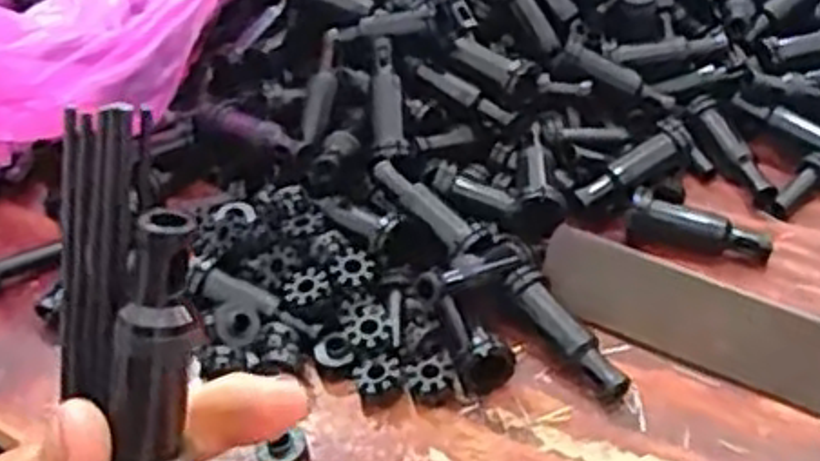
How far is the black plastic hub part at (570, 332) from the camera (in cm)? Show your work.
Edge pixels: (511, 273), (621, 402)
Real size ≈ 7.1 cm
Size in the image = √((621 - 511)² + (402 - 273)²) = 170 px
Focal length ≈ 1040 px
Distance = focal length · real size / size in the image = 1040 · 7.1 / 170 = 43.4 cm
